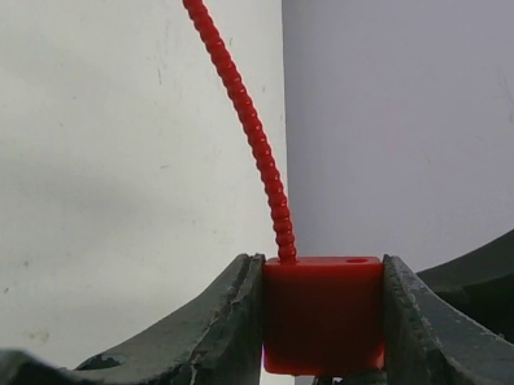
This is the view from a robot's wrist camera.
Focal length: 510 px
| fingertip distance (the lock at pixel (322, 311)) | 1.5 centimeters |
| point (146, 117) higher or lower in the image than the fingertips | higher |
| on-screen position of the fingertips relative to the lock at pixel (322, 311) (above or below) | above |
